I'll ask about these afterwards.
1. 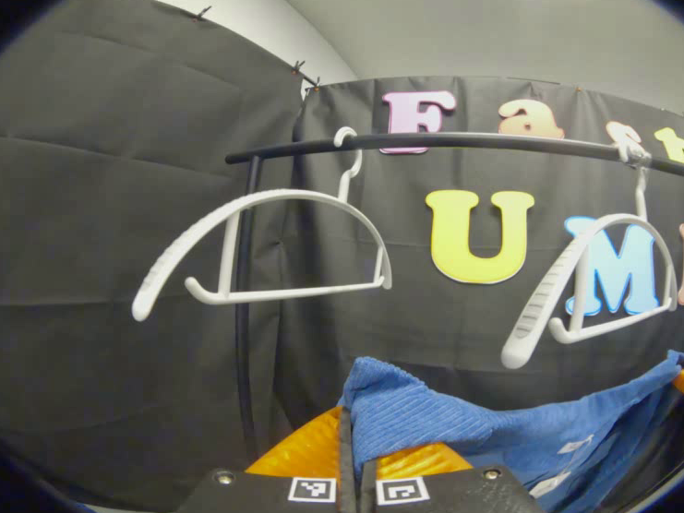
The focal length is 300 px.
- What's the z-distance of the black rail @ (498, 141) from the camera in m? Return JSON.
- {"value_m": 0.238}
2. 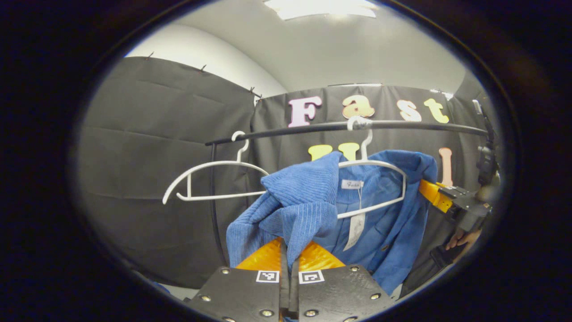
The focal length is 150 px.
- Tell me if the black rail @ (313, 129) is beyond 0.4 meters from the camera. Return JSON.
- {"value": false}
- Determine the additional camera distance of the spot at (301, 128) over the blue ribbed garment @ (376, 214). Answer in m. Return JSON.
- {"value_m": 0.074}
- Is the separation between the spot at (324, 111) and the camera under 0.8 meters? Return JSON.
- {"value": false}
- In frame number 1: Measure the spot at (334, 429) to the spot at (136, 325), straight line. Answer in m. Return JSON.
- {"value_m": 0.762}
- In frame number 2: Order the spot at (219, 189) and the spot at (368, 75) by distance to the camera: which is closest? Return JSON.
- {"value": "spot at (219, 189)"}
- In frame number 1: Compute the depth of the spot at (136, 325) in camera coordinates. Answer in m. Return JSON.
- {"value_m": 0.626}
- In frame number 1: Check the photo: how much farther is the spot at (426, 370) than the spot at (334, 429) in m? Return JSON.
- {"value_m": 0.663}
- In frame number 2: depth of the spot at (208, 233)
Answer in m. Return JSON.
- {"value_m": 0.784}
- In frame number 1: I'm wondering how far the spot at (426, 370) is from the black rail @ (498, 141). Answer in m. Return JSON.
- {"value_m": 0.739}
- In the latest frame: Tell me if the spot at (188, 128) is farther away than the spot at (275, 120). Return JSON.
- {"value": false}
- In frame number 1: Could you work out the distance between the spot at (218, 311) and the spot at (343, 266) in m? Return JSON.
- {"value_m": 0.438}
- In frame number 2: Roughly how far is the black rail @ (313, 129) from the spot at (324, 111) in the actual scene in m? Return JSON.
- {"value_m": 0.852}
